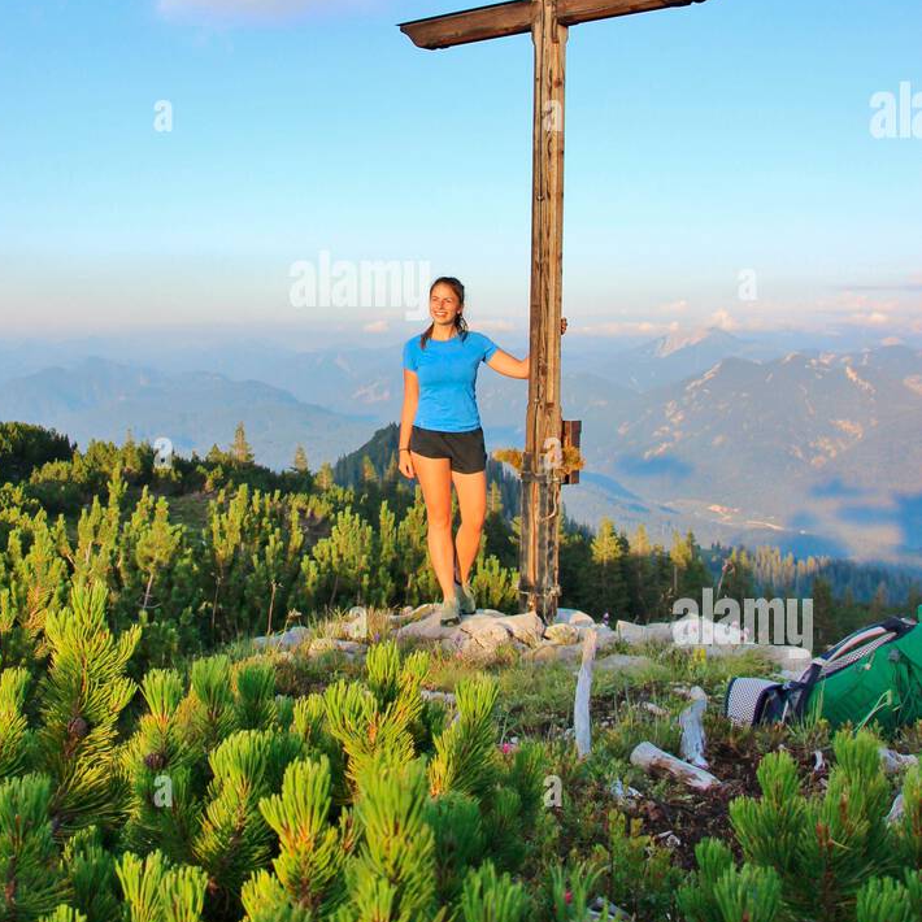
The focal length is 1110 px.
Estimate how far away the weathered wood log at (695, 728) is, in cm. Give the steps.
Edges: (693, 687), (693, 766)
True size ≈ 38.4 cm
Apparent size = 766 - 687 = 79 px
Depth = focal length * true size / apparent size = 1110 * 38.4 / 79 = 539.5 cm
